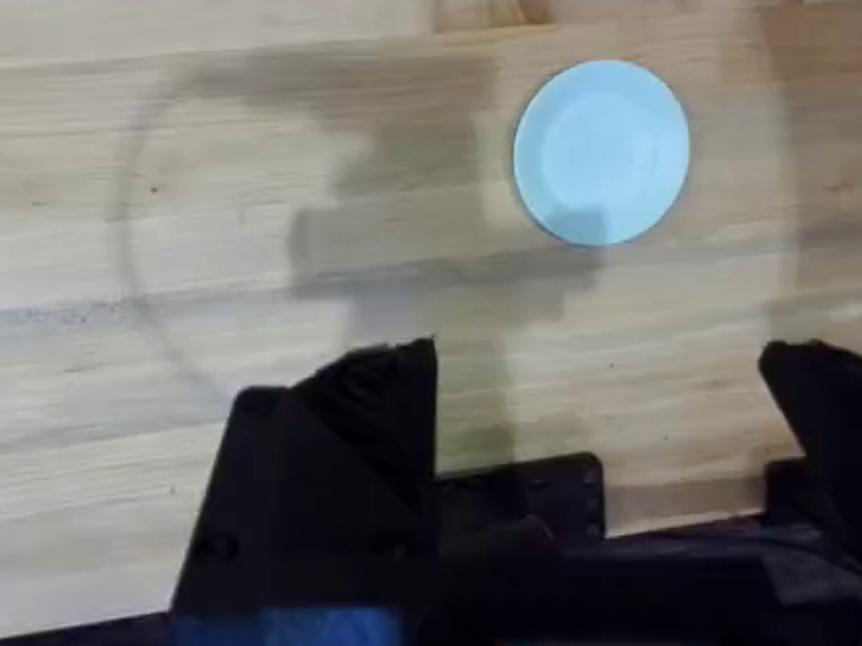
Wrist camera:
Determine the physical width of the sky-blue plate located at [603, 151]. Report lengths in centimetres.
11.6 cm
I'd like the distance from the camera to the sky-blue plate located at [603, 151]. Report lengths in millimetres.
458 mm
